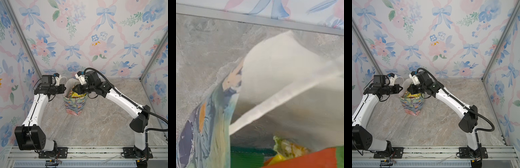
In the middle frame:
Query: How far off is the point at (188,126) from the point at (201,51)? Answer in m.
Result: 0.316
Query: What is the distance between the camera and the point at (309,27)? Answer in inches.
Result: 27.1
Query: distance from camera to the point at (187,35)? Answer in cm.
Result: 42.9
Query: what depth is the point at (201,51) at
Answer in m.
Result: 0.432
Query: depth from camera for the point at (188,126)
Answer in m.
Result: 0.135
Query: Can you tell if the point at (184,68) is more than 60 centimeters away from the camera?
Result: no
